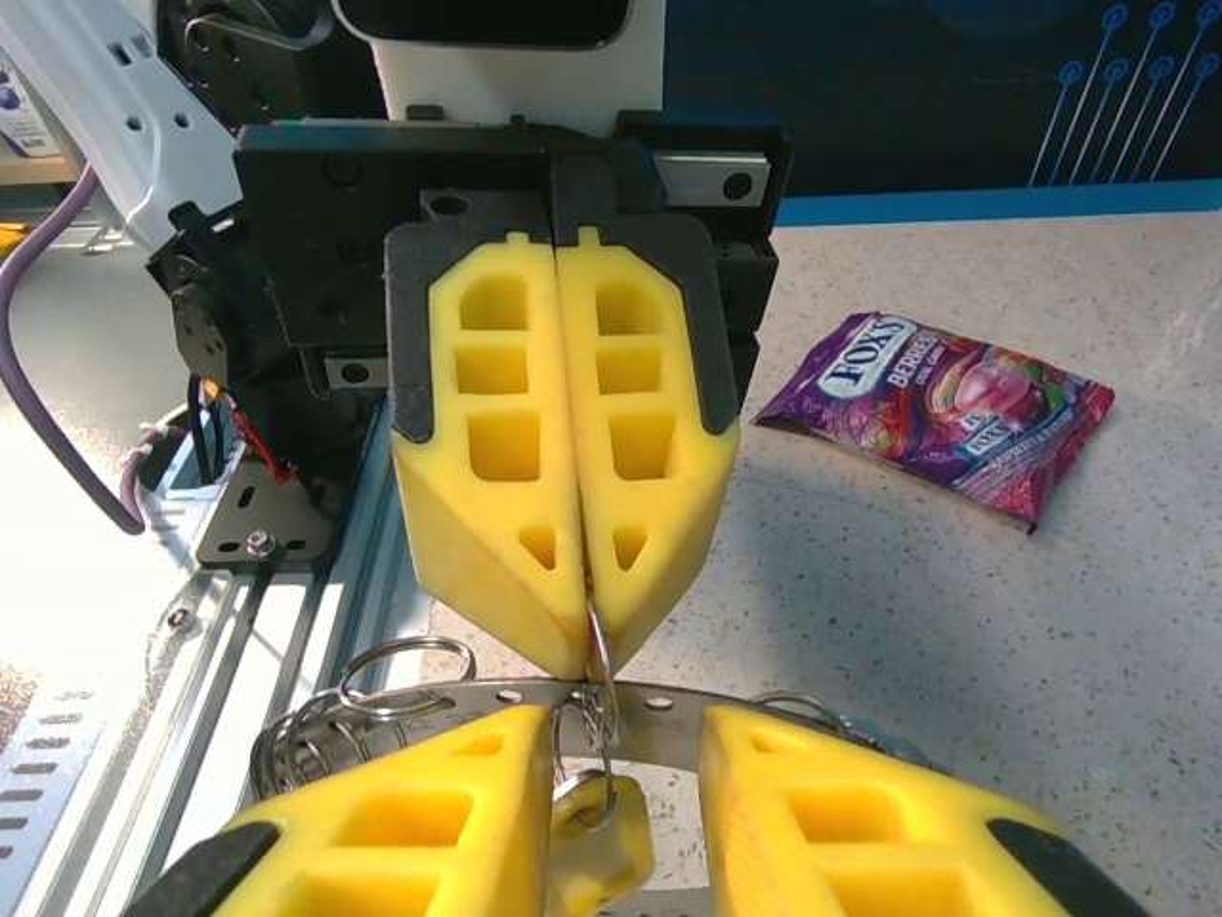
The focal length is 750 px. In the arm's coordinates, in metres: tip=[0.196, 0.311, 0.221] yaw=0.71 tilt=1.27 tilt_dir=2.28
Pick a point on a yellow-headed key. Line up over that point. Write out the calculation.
Yellow-headed key: at (592, 856)
Going straight down, the gripper lands at: (626, 822)
Gap right in the picture ~ -0.005 m
Gap up in the picture ~ -0.004 m
Picture right, in the arm's axes = (cos(yaw), sin(yaw)) = (cos(0.71), sin(0.71)) = (0.758, 0.652)
Picture up, in the arm's axes = (-sin(yaw), cos(yaw)) = (-0.652, 0.758)
Move = gap right * picture right + gap up * picture up = -0.005 * (0.758, 0.652) + (-0.004) * (-0.652, 0.758) = (-0.001, -0.006) m
Target = tip + move = (0.196, 0.311) + (-0.001, -0.006) = (0.195, 0.305) m
Distance to move = sqrt((-0.001)**2 + (-0.006)**2) = 0.006 m
Lined up before the move (within 0.02 m)? 0.006 < 0.02, so yes
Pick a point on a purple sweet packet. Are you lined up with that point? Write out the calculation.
Purple sweet packet: at (936, 411)
Going straight down, the gripper lands at: (626, 822)
Gap right in the picture ~ 0.173 m
Gap up in the picture ~ 0.270 m
Picture right, in the arm's axes = (cos(yaw), sin(yaw)) = (cos(0.71), sin(0.71)) = (0.758, 0.652)
Picture up, in the arm's axes = (-sin(yaw), cos(yaw)) = (-0.652, 0.758)
Move = gap right * picture right + gap up * picture up = 0.173 * (0.758, 0.652) + 0.270 * (-0.652, 0.758) = (-0.045, 0.317) m
Target = tip + move = (0.196, 0.311) + (-0.045, 0.317) = (0.151, 0.628) m
Distance to move = sqrt((-0.045)**2 + 0.317**2) = 0.320 m
Lined up (within 0.02 m)? 0.320 >= 0.02, so no
